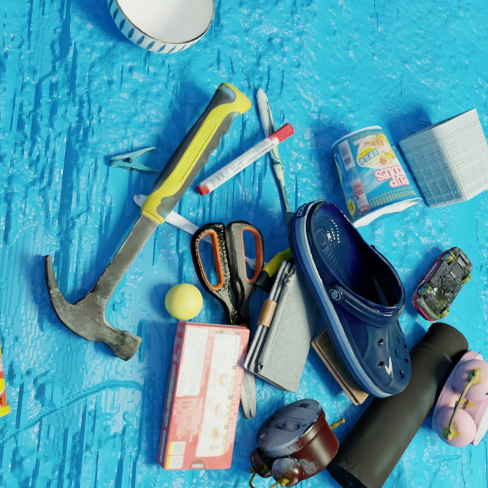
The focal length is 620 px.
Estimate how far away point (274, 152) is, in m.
0.769
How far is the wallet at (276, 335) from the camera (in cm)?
71.8
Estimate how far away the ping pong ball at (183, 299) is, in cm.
67.4
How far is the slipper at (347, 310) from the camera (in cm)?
71.8
